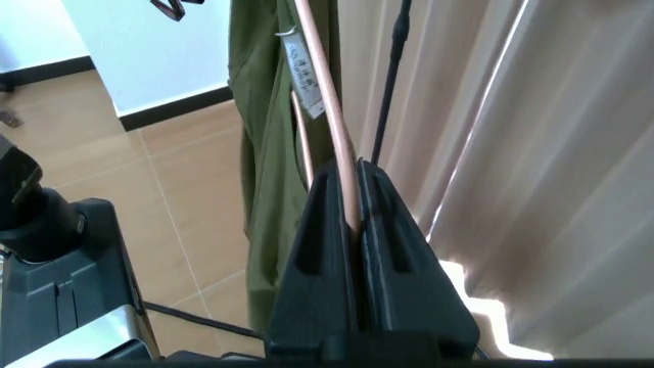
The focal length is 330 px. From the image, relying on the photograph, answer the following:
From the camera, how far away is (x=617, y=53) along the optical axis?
0.544 m

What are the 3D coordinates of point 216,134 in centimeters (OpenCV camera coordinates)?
(-56.1, -26.0, 169.7)

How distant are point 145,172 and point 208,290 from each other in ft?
2.389

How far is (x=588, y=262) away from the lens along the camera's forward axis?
782 millimetres

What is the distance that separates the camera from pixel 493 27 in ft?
2.185

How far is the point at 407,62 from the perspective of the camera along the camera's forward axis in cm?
89.3

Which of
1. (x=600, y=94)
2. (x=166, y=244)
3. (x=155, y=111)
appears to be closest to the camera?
(x=600, y=94)

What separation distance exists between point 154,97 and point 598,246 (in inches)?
77.35

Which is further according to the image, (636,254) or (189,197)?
(189,197)

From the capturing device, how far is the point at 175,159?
63.01 inches

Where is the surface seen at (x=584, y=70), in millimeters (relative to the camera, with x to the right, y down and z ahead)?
(468, -209, 591)

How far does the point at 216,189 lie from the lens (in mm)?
1464

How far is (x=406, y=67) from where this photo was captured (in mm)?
902

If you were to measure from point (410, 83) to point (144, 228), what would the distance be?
1166mm

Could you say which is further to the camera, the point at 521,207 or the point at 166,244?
the point at 166,244

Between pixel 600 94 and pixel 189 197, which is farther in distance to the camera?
pixel 189 197

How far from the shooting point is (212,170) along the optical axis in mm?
1540

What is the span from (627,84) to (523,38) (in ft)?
0.623

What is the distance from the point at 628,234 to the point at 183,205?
4.736 feet

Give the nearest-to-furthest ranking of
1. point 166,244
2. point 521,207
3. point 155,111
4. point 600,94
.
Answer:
1. point 600,94
2. point 521,207
3. point 166,244
4. point 155,111

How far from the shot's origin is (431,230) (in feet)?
3.940

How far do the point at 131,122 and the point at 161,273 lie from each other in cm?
96.3

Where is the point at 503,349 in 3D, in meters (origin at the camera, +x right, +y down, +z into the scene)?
(0.543, 0.500, 0.999)
